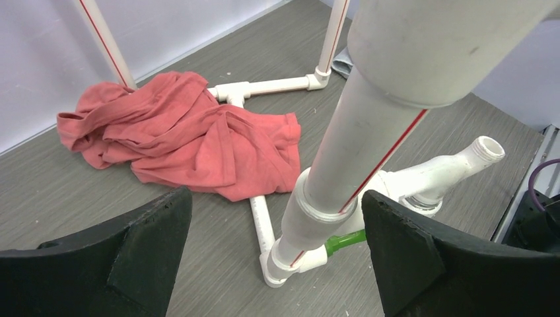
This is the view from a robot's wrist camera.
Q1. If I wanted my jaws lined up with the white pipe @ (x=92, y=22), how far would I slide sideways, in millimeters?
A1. Roughly 254 mm to the left for the white pipe @ (x=92, y=22).

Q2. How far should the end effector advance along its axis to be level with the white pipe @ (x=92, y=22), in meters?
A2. Approximately 0.309 m.

